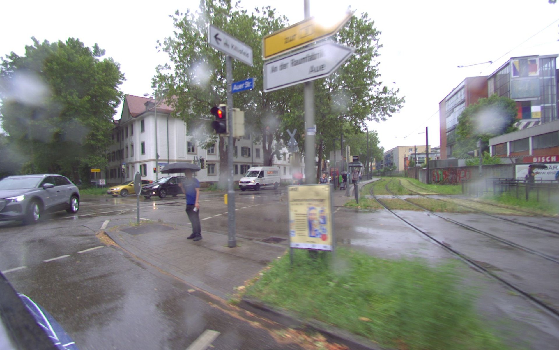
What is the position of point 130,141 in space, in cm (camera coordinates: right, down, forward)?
(-2119, -462, 4262)

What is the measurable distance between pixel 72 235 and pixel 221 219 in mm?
4061

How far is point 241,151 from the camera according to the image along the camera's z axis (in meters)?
48.3

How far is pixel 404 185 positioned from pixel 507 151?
15.3 m

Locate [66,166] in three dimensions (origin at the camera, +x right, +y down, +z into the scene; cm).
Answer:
(-3410, -118, 4747)

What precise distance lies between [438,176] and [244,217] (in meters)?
26.8

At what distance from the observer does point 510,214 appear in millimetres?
10045

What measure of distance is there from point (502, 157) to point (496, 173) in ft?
17.5

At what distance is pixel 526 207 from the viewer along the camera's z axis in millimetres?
11287

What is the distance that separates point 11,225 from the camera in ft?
30.1

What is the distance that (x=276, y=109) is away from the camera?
4.42 m

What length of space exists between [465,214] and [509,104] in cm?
4328

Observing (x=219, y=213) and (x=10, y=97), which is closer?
(x=219, y=213)

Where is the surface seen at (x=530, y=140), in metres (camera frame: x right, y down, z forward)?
(22.07, -2.82, 25.11)

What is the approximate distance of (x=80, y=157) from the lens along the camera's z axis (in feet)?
127

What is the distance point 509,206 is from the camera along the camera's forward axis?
12038 mm

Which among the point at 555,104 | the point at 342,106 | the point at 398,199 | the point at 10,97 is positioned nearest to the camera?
the point at 342,106

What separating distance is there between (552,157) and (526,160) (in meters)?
1.50

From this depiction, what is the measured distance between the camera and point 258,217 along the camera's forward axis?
9.93 m

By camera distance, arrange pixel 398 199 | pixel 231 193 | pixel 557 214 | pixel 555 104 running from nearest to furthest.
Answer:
pixel 231 193 → pixel 557 214 → pixel 398 199 → pixel 555 104

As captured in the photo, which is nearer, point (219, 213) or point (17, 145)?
point (219, 213)

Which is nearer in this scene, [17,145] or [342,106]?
[342,106]

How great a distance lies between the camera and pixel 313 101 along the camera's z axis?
413 cm
